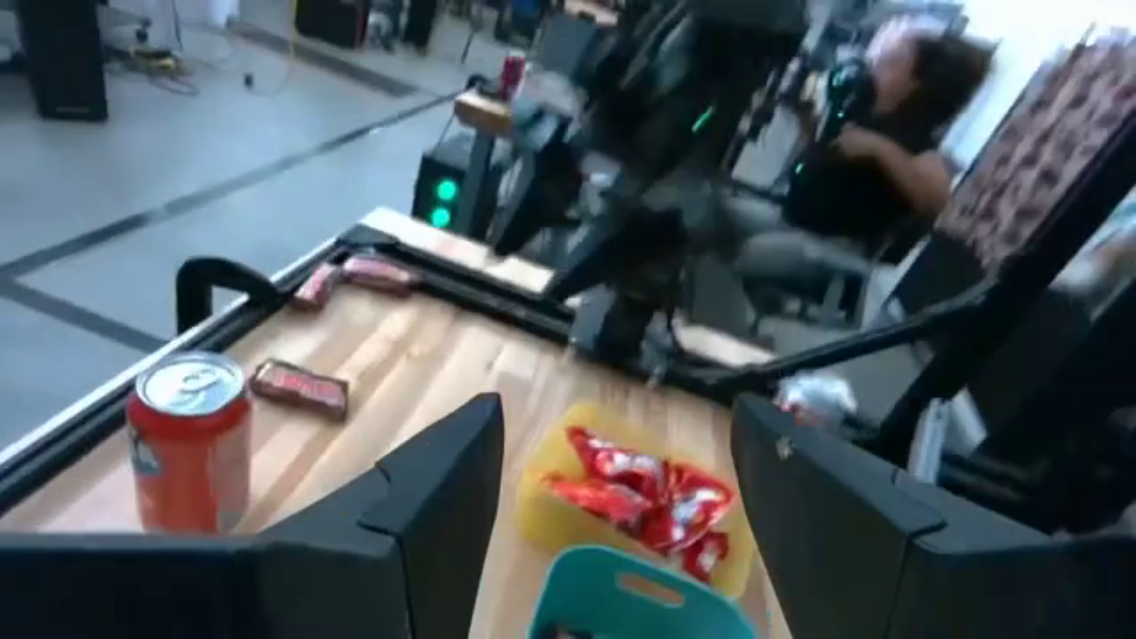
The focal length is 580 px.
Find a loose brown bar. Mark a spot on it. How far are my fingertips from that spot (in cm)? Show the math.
Where the fingertips would meet: at (625, 424), depth ≈ 11.0 cm
Loose brown bar: at (297, 382), depth ≈ 51.2 cm
Ahead = object depth - fingertip depth = 51.2 - 11.0 = 40.2 cm
Right of the fingertips ≈ -25.5 cm
Down from the fingertips ≈ 3.3 cm
Straight-line distance = √(ahead² + right² + down²) = √(40.2² + (-25.5)² + 3.3²) = 47.7 cm
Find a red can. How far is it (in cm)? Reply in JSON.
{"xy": [189, 444], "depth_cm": 33.2}
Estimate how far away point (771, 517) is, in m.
0.089
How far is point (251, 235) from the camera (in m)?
2.326
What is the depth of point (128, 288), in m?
1.843
